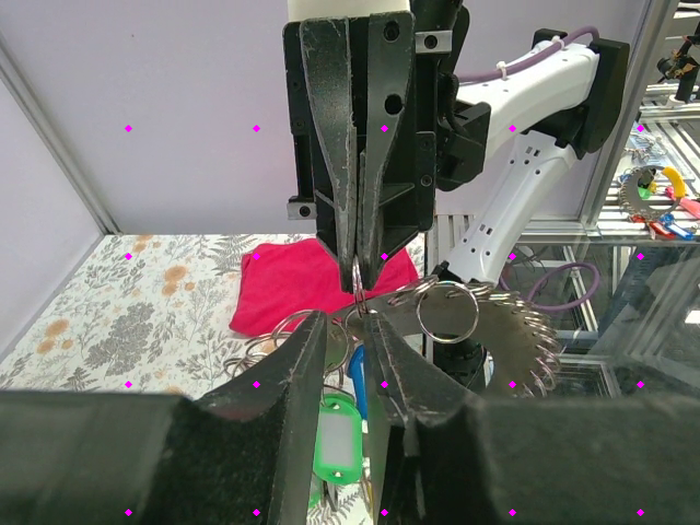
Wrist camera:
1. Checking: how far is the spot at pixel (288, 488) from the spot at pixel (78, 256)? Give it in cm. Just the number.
101.4
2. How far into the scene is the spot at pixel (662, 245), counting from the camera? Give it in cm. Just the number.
75.7
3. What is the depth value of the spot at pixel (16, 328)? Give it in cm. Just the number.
77.0
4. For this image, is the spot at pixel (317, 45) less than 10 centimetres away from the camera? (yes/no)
no
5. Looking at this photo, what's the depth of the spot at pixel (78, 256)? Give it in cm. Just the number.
90.4
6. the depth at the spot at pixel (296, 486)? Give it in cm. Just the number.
8.4
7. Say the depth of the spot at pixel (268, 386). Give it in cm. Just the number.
8.1
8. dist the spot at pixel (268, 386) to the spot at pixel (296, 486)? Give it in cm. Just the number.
2.2
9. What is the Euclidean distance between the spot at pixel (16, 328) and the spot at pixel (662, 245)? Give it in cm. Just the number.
118.3
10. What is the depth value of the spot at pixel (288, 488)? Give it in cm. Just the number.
7.3
